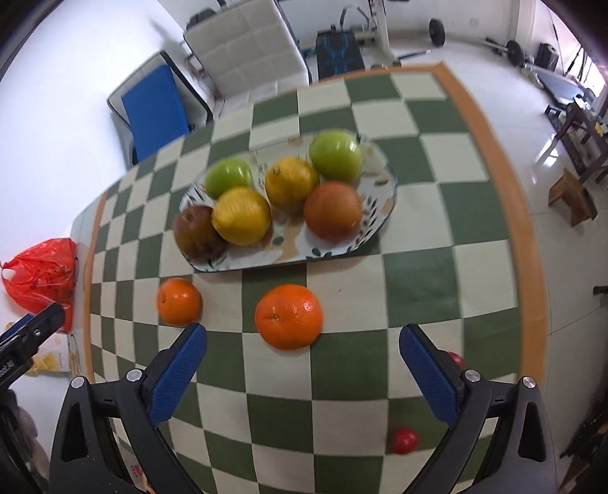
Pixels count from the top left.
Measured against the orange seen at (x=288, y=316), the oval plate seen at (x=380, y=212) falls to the right in the image.
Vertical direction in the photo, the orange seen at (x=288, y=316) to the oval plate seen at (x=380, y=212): up.
